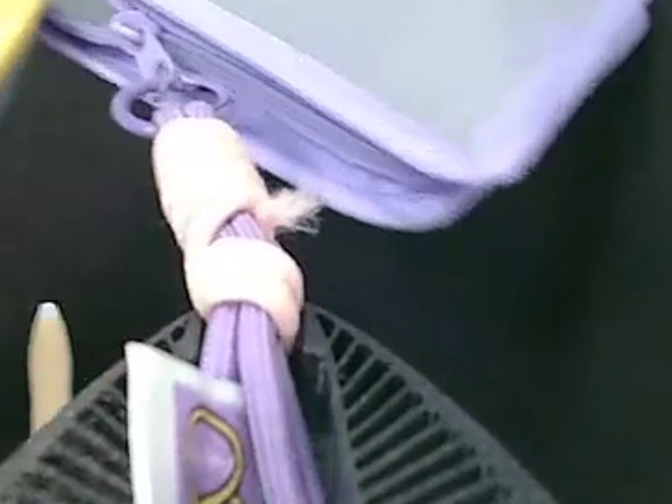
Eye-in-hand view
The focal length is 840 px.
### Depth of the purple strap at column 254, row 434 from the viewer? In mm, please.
116 millimetres

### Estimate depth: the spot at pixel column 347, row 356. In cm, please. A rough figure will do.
12 centimetres

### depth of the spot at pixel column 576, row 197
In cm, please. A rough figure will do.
29 centimetres

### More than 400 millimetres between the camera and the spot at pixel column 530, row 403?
Nope

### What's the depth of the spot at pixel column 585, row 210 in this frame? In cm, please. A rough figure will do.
28 centimetres

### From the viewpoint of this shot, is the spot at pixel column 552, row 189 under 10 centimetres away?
Nope

